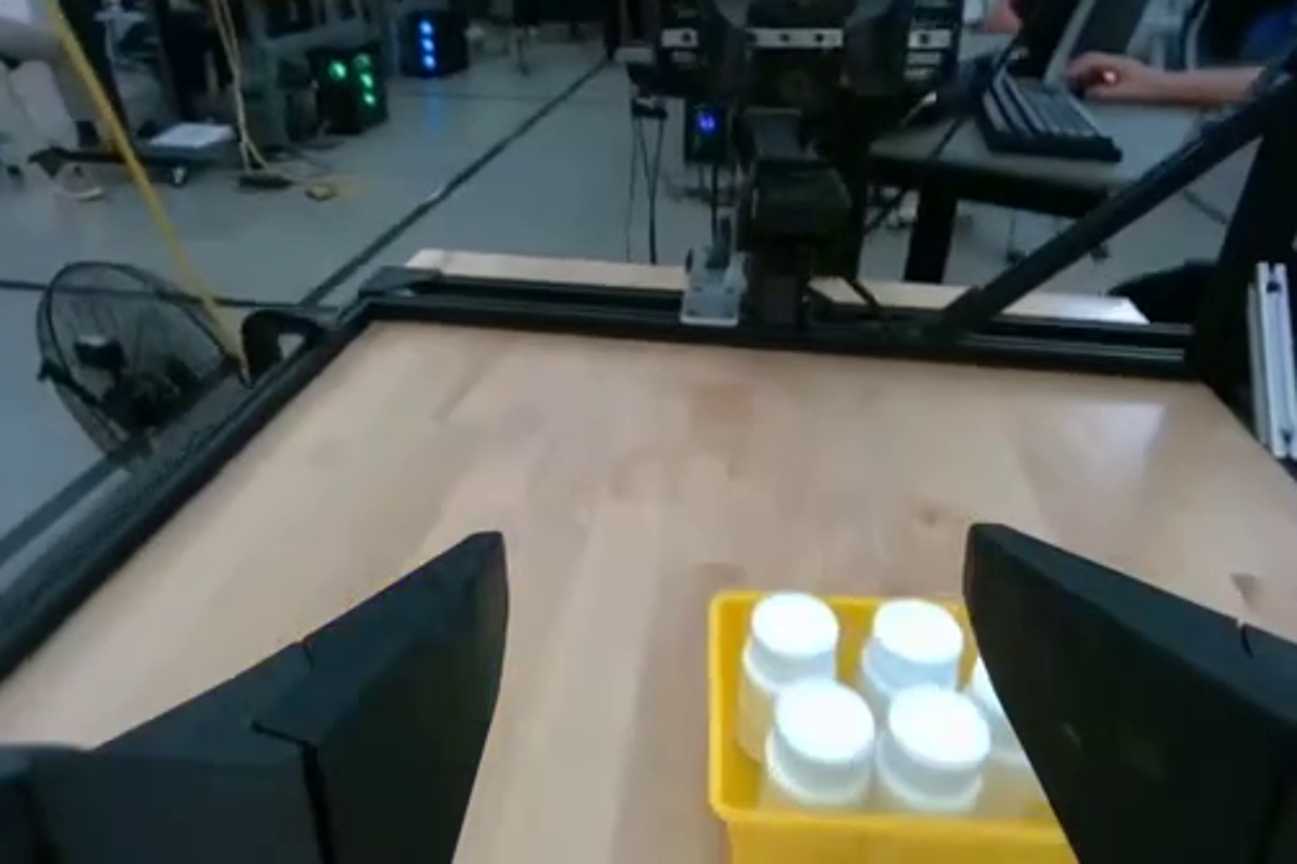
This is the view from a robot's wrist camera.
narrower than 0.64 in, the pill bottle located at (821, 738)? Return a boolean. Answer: False
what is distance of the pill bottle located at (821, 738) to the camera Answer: 0.302 m
